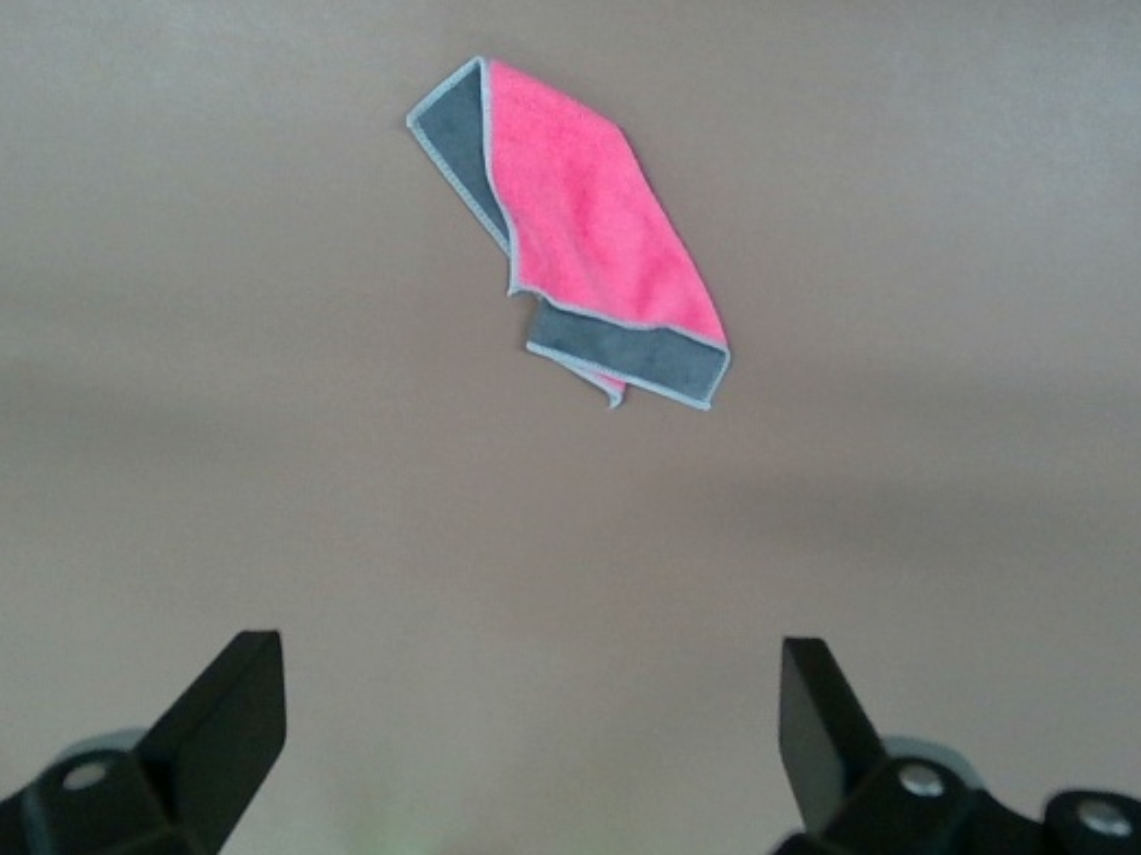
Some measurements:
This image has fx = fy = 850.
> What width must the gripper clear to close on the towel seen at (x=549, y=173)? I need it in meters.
about 0.108 meters
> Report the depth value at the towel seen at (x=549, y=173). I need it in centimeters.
about 55.7 centimeters
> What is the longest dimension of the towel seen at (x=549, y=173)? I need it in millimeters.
about 251 millimeters
